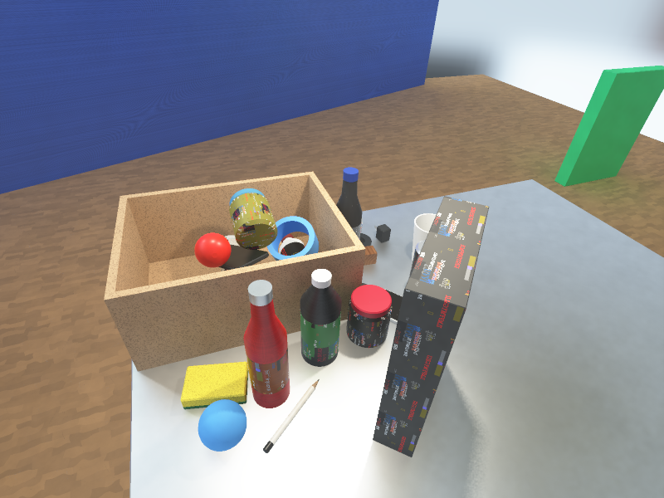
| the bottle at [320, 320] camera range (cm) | 58 |
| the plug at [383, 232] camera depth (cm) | 92 |
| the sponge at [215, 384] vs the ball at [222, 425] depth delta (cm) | 9 |
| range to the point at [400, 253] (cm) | 91 |
